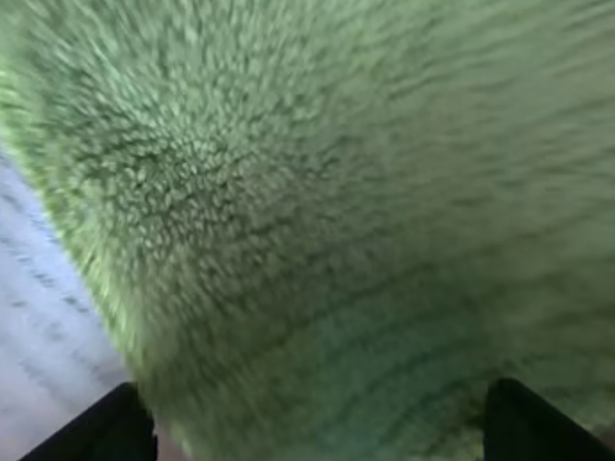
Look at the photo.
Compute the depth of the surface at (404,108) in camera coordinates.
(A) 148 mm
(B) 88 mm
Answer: (B) 88 mm
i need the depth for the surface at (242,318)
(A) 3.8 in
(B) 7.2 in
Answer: (A) 3.8 in
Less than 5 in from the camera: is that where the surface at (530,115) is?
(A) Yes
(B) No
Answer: (A) Yes
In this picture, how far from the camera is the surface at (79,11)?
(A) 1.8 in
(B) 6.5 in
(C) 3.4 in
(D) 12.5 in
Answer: (C) 3.4 in
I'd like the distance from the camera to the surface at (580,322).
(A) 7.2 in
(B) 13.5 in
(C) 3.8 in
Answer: (C) 3.8 in
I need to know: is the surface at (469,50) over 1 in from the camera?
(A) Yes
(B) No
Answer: (A) Yes
